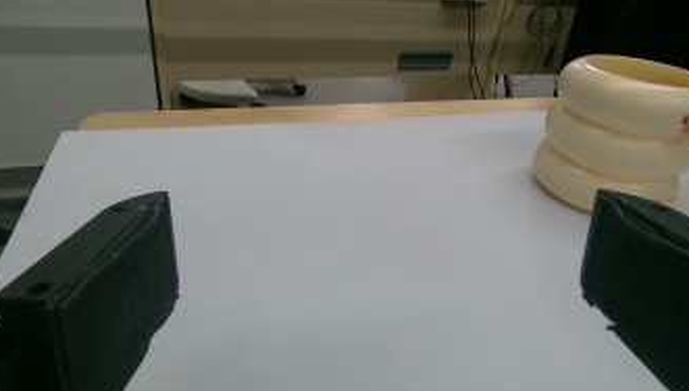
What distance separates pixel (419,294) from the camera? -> ~25.1 cm
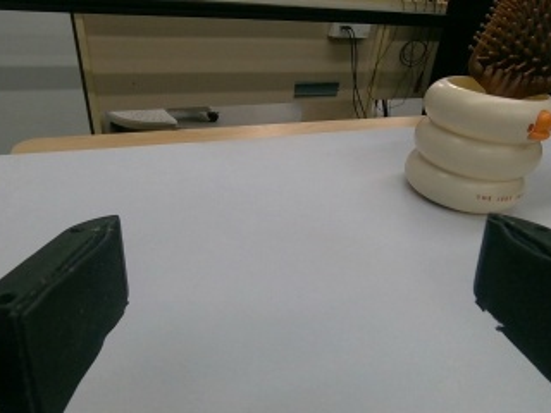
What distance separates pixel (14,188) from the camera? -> ~30.0 cm
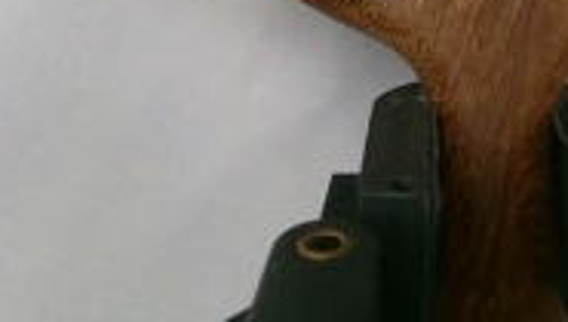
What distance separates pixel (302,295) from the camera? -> ~6.4 cm
